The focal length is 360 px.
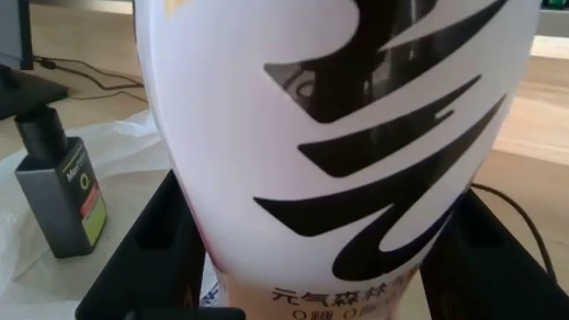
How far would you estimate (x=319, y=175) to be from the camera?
0.062m

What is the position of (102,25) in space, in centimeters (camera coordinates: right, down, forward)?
(-35.3, -26.1, 68.0)

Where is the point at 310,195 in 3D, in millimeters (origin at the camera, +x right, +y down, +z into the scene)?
(5, 6, 64)

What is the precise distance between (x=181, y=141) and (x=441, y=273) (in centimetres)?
6.9

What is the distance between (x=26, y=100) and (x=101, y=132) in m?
0.354

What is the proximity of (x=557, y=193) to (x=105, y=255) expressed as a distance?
0.506m

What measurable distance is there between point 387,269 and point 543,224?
0.398 metres

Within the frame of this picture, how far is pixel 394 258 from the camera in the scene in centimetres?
7.7

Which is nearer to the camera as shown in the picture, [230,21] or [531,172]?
[230,21]

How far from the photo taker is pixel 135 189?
1.297 feet

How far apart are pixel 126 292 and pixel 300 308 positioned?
3.8 centimetres

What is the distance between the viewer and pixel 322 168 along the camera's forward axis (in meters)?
0.061

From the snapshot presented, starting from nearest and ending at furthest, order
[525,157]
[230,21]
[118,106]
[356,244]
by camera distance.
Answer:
1. [230,21]
2. [356,244]
3. [525,157]
4. [118,106]

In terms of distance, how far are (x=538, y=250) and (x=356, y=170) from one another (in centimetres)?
37.8

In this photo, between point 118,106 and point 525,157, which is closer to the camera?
point 525,157

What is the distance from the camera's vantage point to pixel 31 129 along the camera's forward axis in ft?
0.899

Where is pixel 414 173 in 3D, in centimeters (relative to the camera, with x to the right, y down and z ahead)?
(2.3, 0.2, 6.4)

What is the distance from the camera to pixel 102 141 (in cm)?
39.6

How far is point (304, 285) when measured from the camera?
7.8 cm

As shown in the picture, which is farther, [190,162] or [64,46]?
[64,46]

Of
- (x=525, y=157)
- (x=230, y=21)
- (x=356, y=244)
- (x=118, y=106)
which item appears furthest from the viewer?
(x=118, y=106)

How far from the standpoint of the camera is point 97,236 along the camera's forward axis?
0.337 meters

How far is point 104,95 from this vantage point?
67.5 centimetres
